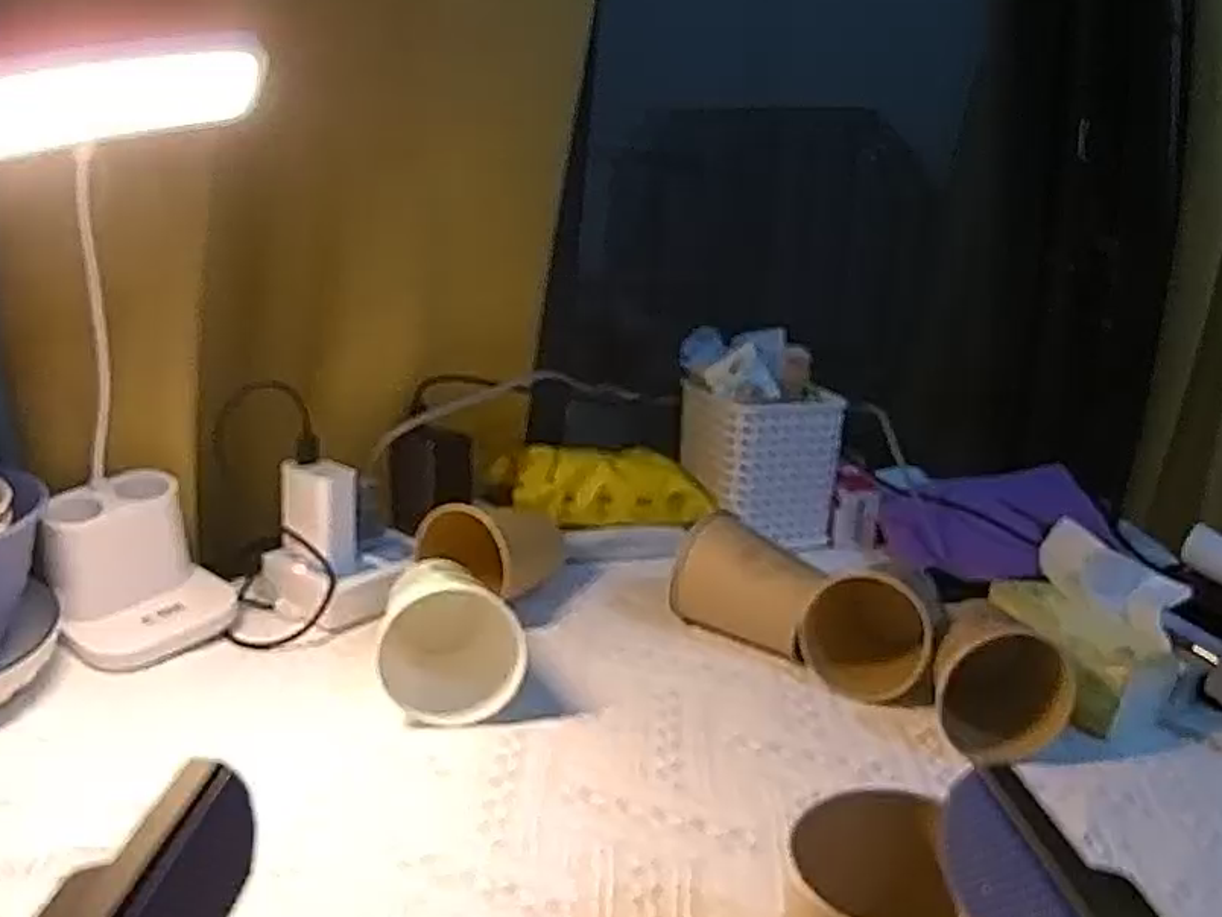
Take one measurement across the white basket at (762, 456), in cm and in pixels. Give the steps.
Real span ≈ 11.6 cm
Edge pixels: (682, 462), (835, 470)
Span in pixels = sqrt((835 - 682)^2 + (470 - 462)^2) = 153 px
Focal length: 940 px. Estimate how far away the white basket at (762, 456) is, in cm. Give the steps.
Depth = focal length * real span / span in pixels = 940 * 11.6 / 153 = 71.3 cm
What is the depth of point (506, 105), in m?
0.54
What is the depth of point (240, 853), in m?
0.10
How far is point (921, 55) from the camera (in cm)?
103.3
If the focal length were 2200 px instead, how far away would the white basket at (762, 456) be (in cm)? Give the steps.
Depth = focal length * real span / span in pixels = 2200 * 11.6 / 153 = 166.8 cm
